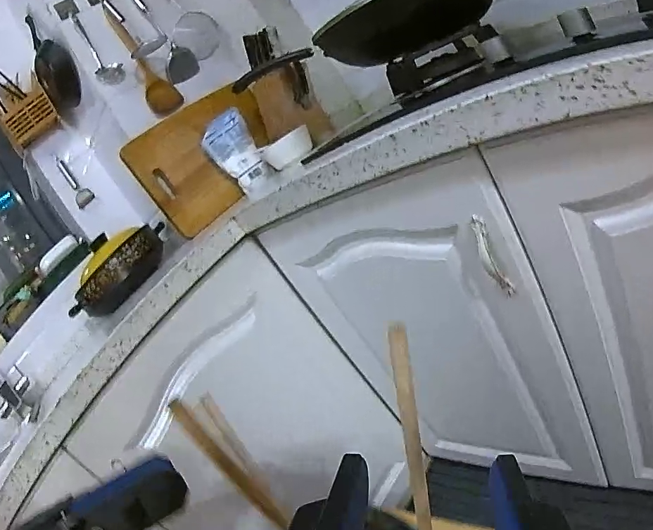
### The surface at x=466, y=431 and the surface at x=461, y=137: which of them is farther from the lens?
surface at x=466, y=431

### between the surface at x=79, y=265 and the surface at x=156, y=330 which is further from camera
surface at x=79, y=265

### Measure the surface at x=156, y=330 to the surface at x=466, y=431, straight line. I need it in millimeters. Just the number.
609

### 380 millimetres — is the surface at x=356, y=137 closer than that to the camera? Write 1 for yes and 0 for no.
0

